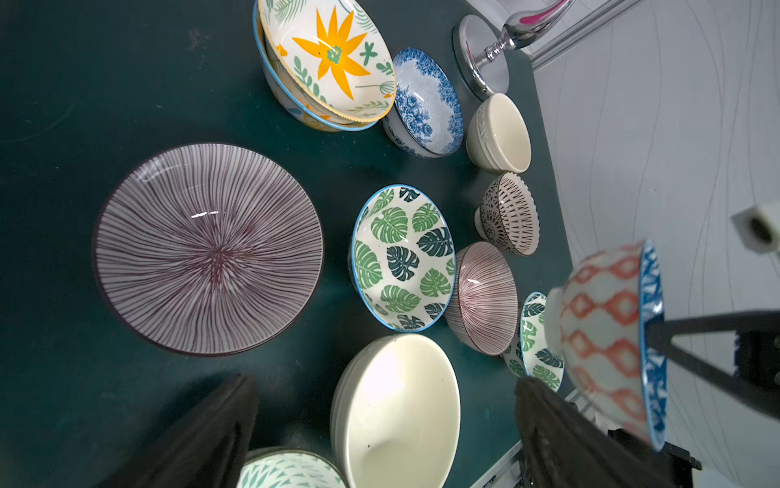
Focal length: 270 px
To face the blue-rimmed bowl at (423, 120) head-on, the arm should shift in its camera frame up.
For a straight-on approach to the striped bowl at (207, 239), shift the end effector 4.7 in to the left and 0.2 in up.
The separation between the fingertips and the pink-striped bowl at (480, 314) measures 10.7 in.
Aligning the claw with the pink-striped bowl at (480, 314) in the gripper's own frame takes 4.6 in to the right and 5.7 in down.
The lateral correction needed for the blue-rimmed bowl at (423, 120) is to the right.
